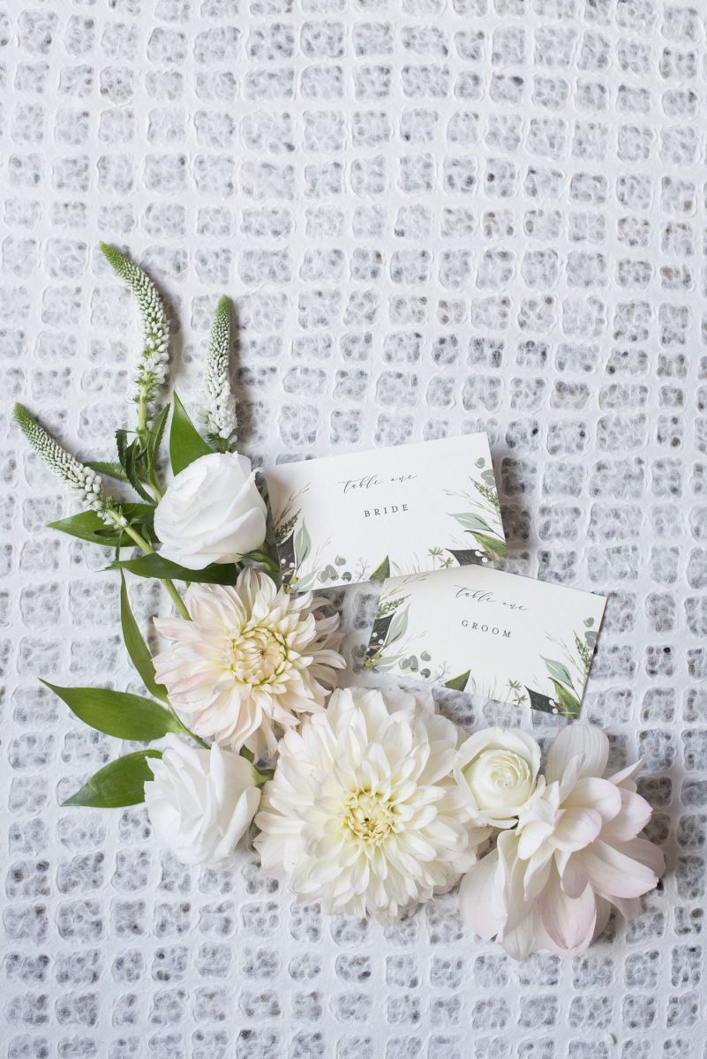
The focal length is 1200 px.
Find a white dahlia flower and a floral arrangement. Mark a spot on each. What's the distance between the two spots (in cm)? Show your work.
White dahlia flower: pixel (367, 806), depth ≈ 46.0 cm
Floral arrangement: pixel (307, 732), depth ≈ 47.2 cm
Gap in the image plane ≈ 3.5 cm
Depth gap = 47.2 − 46.0 = 1.2 cm
Straight-line distance = √(gap in the image plane² + depth gap²) = √(3.5² + 1.2²) = 3.7 cm
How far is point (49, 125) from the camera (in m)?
0.498
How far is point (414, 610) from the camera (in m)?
0.492
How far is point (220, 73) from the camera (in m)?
0.496
